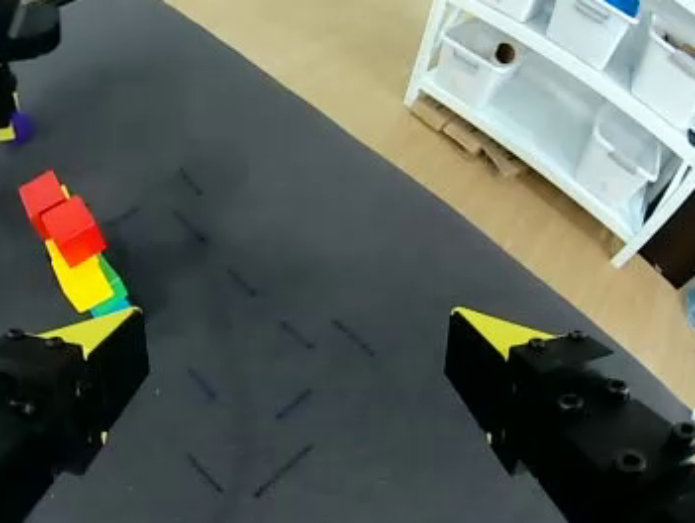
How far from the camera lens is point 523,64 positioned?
5.404 feet

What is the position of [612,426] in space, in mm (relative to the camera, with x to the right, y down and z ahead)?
(45, 31, 58)

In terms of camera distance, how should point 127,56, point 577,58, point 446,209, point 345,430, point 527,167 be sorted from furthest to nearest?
point 527,167
point 577,58
point 127,56
point 446,209
point 345,430

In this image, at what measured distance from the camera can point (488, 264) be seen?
1.353 feet

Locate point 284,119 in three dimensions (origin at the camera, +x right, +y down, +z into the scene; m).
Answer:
(-0.074, -0.165, 0.467)

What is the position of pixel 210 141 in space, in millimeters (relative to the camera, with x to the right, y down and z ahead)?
(-151, -129, 430)

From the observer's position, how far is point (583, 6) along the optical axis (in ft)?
3.086

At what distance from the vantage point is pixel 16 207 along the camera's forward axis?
0.335 m

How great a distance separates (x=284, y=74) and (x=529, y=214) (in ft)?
3.858

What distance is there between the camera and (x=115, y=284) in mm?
269

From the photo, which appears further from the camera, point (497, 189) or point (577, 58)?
point (497, 189)

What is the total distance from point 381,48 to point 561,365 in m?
2.121

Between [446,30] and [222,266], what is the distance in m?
1.450

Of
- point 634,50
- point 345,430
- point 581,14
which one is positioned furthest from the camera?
point 634,50

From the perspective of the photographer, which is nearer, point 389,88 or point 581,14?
point 581,14

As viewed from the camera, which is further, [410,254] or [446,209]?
[446,209]

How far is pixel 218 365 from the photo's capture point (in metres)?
0.314

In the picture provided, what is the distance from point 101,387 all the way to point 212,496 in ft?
0.772

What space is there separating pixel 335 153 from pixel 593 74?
1088mm

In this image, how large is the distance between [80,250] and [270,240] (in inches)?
7.20

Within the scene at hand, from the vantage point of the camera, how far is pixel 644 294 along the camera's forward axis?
4.424 feet

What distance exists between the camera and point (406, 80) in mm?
1783

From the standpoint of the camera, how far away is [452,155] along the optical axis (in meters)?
1.570
